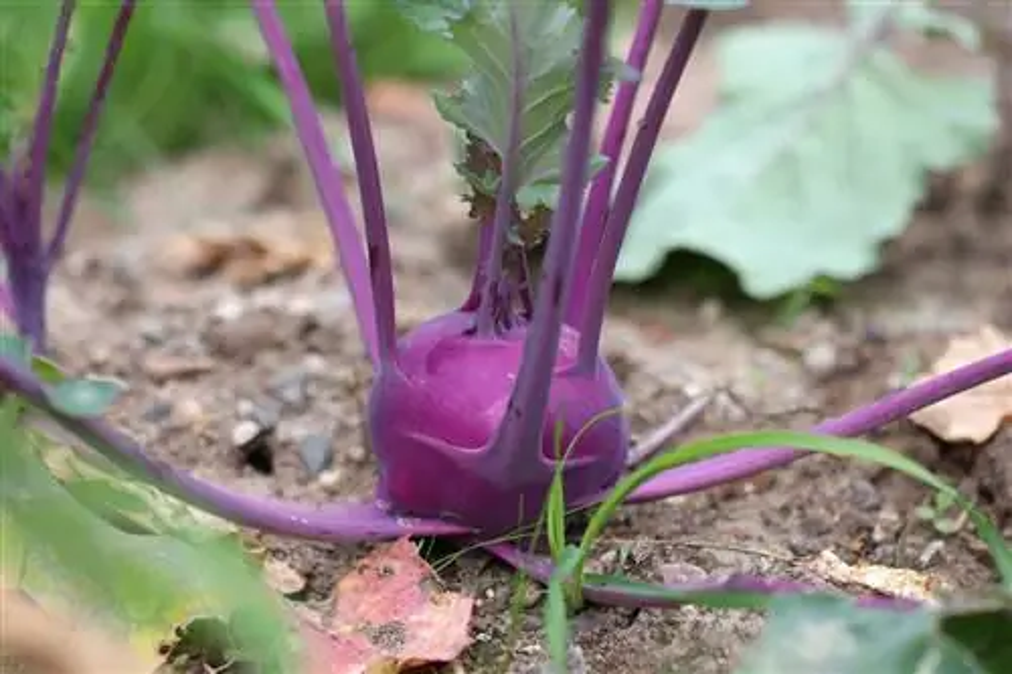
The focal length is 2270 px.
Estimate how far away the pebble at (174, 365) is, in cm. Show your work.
Opposite edges: (141, 366), (215, 366)
Actual span ≈ 2.5 cm
Apparent span = 215 − 141 = 74 px
Distance = focal length × actual span / apparent span = 2270 × 2.5 / 74 = 76.7 cm
